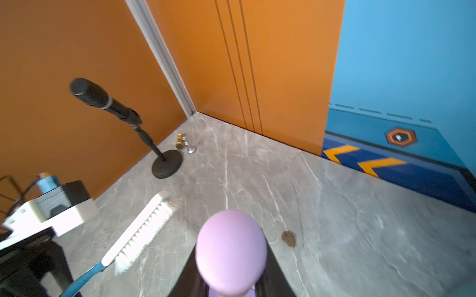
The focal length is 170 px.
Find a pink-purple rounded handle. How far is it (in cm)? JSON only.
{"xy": [235, 228], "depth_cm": 6.4}
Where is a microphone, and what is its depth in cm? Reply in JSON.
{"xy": [88, 92], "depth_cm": 33.0}
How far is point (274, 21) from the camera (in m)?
0.336
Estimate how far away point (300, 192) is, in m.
0.419
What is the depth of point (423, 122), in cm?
28.9
